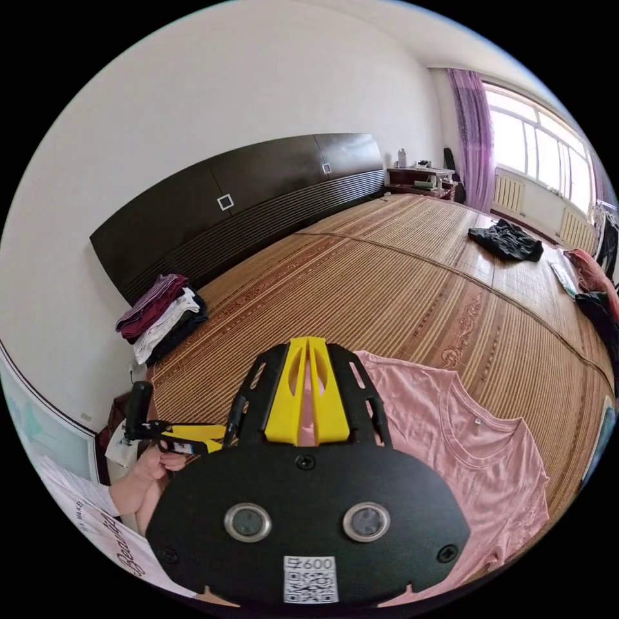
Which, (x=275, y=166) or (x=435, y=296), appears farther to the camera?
(x=275, y=166)

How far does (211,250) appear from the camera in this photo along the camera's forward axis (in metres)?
0.890

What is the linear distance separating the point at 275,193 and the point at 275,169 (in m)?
0.155

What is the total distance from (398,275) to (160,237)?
1.113 m

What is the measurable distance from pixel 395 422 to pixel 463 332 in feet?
0.951

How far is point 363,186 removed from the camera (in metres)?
1.266

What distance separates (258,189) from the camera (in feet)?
2.868

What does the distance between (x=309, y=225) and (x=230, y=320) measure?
0.904 m

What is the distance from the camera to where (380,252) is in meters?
0.655

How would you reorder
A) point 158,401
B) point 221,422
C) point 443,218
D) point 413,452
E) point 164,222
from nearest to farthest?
point 413,452, point 221,422, point 158,401, point 164,222, point 443,218

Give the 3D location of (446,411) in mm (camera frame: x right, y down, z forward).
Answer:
(270, 186, 267)

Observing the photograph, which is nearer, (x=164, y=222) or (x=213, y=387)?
(x=213, y=387)

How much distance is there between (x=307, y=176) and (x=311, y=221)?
31.6 cm

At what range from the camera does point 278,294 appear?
0.633 m

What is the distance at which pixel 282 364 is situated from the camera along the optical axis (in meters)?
0.090

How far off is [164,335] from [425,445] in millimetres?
796

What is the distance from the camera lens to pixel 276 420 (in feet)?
0.206

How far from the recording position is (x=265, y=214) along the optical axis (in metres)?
0.969

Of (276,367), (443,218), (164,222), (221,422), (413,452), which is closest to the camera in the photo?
(276,367)

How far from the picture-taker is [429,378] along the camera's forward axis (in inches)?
12.68

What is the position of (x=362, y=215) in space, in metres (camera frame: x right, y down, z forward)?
(0.328, -0.634, 1.007)

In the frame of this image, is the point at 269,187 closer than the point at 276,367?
No

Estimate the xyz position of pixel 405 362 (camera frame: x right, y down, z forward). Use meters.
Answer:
(0.214, 0.101, 0.364)
